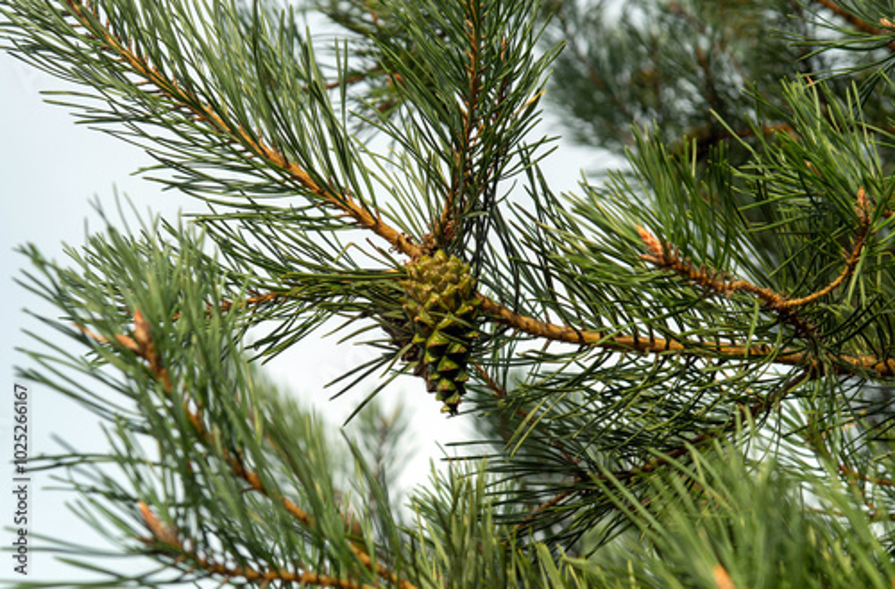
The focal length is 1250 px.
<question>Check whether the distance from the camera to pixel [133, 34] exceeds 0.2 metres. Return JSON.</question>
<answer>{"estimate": true}</answer>
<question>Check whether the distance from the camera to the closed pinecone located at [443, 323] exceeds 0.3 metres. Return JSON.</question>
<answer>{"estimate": true}</answer>
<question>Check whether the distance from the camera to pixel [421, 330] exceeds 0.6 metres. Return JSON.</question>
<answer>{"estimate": false}</answer>
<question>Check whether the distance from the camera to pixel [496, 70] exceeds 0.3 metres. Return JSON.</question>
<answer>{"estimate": true}</answer>
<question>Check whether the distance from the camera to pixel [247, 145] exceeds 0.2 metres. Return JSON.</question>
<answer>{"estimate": true}</answer>
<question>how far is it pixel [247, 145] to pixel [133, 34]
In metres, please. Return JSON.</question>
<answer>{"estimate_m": 0.050}</answer>
